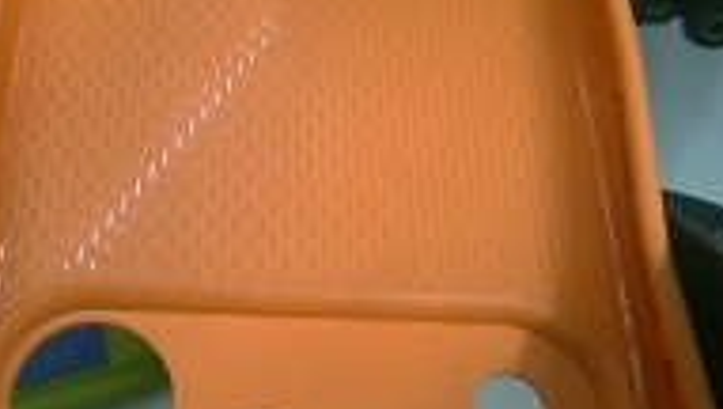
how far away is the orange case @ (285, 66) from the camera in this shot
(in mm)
91 millimetres or so.
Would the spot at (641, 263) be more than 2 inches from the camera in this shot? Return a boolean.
true
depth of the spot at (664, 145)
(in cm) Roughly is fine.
I'd say 21 centimetres.
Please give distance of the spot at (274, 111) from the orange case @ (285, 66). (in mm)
Looks like 6 millimetres.
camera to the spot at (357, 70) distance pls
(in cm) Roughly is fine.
Approximately 9 centimetres.
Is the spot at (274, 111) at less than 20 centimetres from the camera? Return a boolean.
true
